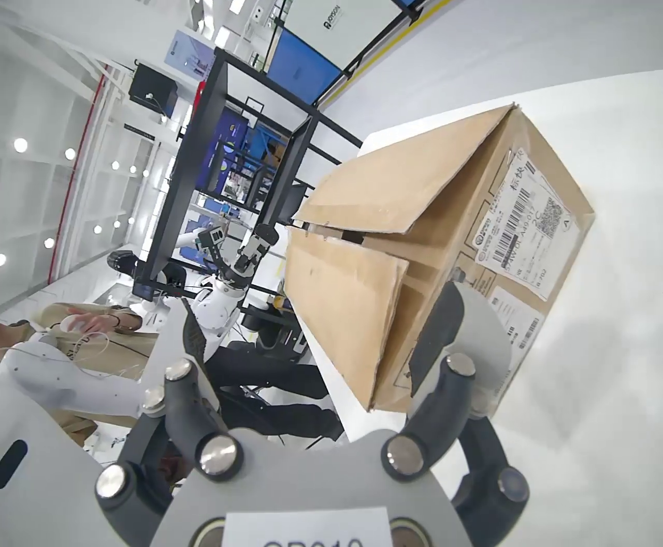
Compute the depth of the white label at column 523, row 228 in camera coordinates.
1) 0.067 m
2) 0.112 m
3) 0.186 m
3
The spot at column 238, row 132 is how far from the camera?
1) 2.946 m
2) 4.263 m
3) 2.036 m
1
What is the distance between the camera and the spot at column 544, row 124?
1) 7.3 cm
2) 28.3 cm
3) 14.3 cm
2
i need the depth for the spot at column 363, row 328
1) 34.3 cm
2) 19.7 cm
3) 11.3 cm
2
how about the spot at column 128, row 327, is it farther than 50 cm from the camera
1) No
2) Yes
2
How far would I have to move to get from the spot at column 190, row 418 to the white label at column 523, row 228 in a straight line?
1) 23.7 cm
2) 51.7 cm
1
